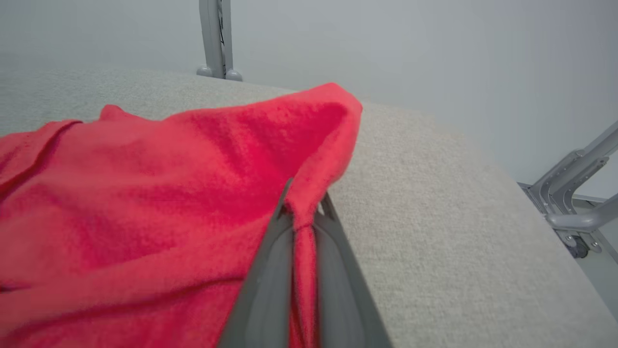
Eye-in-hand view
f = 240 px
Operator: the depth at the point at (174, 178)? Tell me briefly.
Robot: The point at (174, 178) is at a depth of 0.132 m.
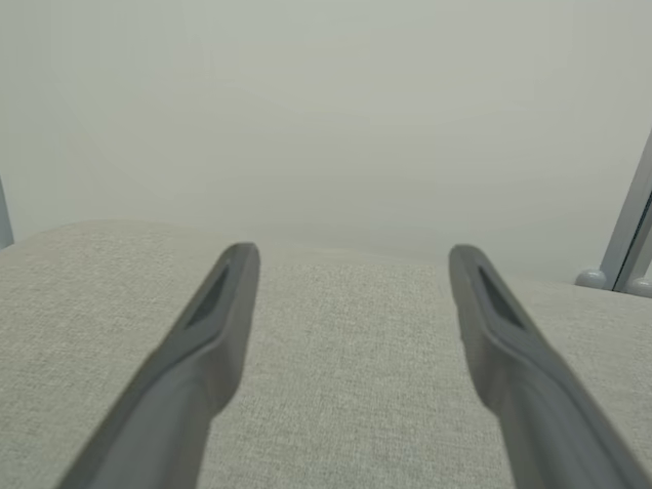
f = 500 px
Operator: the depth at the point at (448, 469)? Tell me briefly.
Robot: The point at (448, 469) is at a depth of 0.237 m.
